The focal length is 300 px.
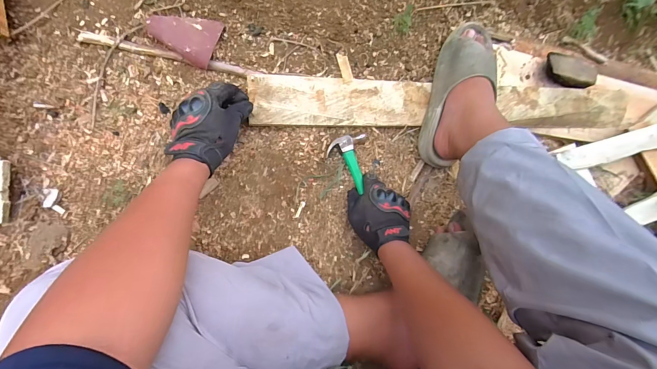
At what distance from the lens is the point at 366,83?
58.7 centimetres

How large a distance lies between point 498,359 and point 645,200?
0.73m

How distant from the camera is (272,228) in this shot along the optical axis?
1.740ft

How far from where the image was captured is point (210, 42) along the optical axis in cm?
51.0

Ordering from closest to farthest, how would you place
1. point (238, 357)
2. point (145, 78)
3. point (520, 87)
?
point (238, 357)
point (145, 78)
point (520, 87)

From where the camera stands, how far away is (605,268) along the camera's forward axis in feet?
0.91

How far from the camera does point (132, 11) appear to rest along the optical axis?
489 millimetres

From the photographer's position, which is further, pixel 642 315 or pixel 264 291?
pixel 264 291

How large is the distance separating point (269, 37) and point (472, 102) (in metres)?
0.38

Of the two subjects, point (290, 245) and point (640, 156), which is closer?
point (290, 245)

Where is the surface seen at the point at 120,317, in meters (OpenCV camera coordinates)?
(-0.172, 0.110, 0.246)

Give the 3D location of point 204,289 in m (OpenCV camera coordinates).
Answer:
(-0.143, 0.121, 0.345)

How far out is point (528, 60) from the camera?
70.5cm

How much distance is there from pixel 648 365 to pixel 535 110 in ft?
2.00

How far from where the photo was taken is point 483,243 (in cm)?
40.0

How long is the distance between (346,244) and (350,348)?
0.18 metres

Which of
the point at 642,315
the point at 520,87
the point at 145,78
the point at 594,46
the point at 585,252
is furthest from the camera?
the point at 594,46

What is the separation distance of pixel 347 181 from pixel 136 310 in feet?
1.27

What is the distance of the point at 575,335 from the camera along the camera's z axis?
0.28 meters

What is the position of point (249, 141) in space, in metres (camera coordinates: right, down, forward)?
(-0.145, -0.079, 0.550)

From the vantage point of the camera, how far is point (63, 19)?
1.539ft

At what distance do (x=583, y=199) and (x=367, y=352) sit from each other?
330 millimetres

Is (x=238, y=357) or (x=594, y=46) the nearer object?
(x=238, y=357)
